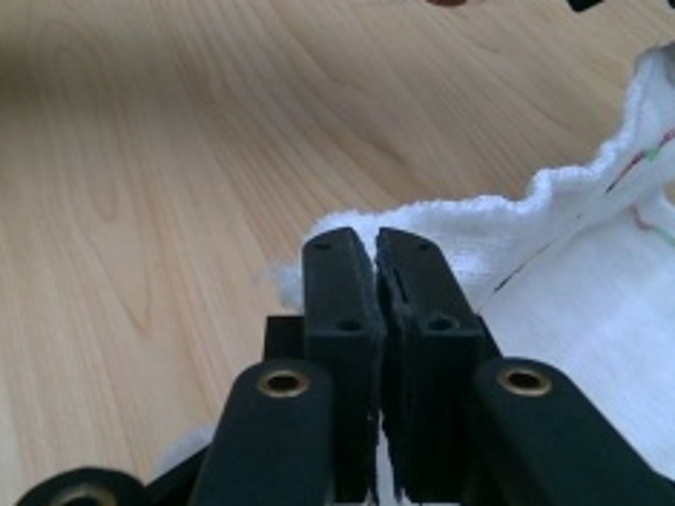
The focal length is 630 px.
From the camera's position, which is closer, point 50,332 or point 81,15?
point 50,332

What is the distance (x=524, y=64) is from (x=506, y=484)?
1.058 ft

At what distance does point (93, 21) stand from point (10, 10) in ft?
0.123

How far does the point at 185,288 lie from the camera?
212 millimetres

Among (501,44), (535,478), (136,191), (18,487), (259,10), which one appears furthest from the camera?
(501,44)

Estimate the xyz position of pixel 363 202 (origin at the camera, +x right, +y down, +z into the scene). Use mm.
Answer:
(10, -21, 255)

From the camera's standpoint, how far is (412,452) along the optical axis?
3.16 inches

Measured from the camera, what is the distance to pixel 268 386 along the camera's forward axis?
71 mm

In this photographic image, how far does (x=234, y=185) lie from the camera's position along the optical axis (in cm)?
24.5

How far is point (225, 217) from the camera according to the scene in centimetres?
23.5

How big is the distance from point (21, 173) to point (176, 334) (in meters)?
0.089

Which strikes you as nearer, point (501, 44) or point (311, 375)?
point (311, 375)

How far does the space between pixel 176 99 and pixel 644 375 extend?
21.6cm

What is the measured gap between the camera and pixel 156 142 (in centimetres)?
25.1

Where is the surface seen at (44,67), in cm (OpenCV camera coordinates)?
(-12.7, -8.0, 26.2)

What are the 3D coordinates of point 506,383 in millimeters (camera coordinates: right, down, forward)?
(19, 15, 72)

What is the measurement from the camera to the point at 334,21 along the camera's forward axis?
13.08 inches

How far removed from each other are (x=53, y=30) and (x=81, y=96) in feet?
0.159

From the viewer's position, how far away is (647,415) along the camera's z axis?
0.218 m

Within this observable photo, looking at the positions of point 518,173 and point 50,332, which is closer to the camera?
point 50,332

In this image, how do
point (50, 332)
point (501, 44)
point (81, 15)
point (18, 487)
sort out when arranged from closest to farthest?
point (18, 487)
point (50, 332)
point (81, 15)
point (501, 44)

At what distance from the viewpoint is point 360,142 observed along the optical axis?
0.278m

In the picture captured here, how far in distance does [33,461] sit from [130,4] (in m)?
0.226
